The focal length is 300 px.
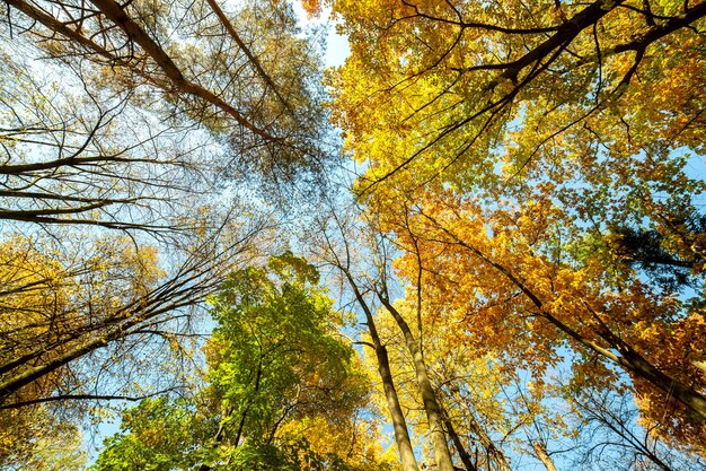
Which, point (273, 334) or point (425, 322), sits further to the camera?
point (425, 322)

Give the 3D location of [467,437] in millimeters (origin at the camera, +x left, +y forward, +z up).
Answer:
(-1899, 4996, -3349)

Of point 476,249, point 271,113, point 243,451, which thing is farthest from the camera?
point 476,249

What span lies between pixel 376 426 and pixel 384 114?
9.81m

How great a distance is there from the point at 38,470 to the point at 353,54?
13881 millimetres

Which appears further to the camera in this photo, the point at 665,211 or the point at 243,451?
the point at 665,211

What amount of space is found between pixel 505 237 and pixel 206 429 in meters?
8.76

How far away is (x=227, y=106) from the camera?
16.5ft

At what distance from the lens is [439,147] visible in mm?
6133

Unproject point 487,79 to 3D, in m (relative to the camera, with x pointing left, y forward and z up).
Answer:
(-2.10, 4.69, 2.42)

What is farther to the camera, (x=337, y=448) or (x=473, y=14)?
(x=337, y=448)

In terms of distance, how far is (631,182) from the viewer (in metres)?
8.48

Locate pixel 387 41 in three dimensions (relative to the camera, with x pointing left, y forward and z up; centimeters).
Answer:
(-56, 493, 318)

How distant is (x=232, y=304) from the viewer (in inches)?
228

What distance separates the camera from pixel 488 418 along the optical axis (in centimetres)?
586

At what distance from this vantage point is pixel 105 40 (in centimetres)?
465

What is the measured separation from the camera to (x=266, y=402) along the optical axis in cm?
550

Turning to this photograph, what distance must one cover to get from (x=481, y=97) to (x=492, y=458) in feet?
18.5

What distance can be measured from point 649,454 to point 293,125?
10380mm

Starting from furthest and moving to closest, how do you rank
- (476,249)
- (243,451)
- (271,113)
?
1. (476,249)
2. (271,113)
3. (243,451)

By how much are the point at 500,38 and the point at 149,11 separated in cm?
601

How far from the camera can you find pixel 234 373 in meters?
5.67

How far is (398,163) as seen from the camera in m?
6.94
